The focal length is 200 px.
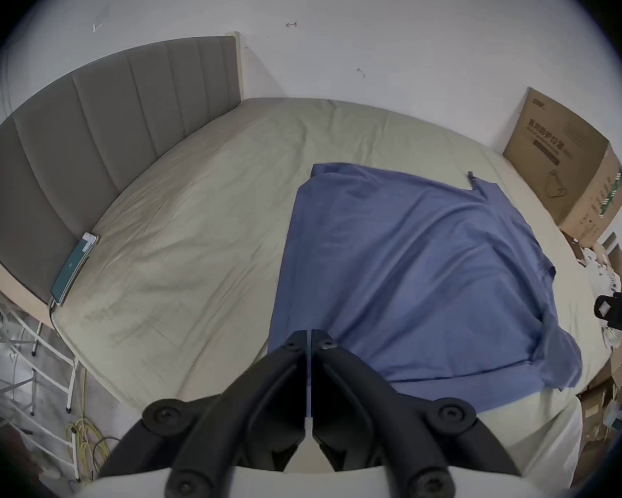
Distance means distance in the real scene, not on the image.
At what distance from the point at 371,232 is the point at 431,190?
0.20 metres

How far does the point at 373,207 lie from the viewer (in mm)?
322

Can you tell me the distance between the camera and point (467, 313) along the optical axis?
218mm

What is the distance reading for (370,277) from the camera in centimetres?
24.2

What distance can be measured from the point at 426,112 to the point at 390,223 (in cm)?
90.1

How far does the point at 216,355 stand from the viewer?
0.18 meters

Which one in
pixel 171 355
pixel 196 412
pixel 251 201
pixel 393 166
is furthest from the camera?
pixel 393 166

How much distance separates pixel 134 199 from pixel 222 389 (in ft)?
1.39

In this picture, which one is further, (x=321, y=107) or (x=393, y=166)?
(x=321, y=107)

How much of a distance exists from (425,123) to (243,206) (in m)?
0.93

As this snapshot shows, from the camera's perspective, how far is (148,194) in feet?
1.11

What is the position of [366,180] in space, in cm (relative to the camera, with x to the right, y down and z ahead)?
(10.4, -12.7, 35.7)

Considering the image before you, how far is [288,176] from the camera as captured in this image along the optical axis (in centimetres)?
37.3

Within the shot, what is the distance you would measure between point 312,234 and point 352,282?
8.8cm

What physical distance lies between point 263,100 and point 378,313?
1.00 metres

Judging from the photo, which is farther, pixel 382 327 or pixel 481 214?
pixel 481 214

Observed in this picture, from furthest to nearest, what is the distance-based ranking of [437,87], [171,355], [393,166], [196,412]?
[437,87] > [393,166] > [171,355] > [196,412]

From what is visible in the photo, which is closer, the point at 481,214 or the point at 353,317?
the point at 353,317

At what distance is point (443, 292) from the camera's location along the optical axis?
235mm

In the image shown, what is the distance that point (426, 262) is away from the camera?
0.26 m

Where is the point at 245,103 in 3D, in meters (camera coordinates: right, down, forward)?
(-0.302, -0.671, 0.761)

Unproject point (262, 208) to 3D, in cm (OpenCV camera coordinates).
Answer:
(-7.7, -6.4, 31.6)

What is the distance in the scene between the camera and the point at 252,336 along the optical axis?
0.20 meters
